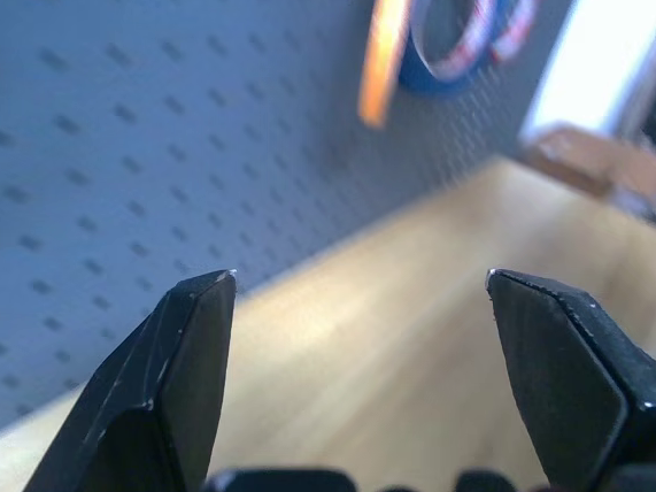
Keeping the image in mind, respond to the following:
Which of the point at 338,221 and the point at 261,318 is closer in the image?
the point at 261,318

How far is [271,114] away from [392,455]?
204mm

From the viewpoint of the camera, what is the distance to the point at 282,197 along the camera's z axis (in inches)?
11.96

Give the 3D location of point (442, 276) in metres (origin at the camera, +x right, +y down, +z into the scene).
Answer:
(0.097, 0.026, 0.385)

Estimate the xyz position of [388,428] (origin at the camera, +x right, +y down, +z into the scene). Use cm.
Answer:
(3.6, 10.7, 26.5)

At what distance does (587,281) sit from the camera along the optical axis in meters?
0.416

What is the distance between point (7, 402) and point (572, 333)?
257 mm

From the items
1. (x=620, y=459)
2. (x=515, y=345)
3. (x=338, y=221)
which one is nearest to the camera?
(x=620, y=459)

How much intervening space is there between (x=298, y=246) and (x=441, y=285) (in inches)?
4.89

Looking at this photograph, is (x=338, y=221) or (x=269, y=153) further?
(x=338, y=221)

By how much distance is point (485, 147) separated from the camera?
21.58 inches

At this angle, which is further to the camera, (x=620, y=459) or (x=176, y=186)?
(x=176, y=186)

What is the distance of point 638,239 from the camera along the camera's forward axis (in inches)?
19.37

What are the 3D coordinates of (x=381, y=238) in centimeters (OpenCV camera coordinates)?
(4.9, -0.7, 41.4)

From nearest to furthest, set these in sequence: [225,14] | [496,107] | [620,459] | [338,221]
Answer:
[620,459] → [225,14] → [338,221] → [496,107]

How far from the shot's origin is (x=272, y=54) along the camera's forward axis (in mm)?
239

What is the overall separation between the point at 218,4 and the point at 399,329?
0.768 feet

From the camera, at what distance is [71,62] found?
17.0cm

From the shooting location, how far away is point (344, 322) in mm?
325

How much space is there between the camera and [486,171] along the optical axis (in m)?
0.554

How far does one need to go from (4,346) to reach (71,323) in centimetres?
3.0

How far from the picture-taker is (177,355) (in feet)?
0.225
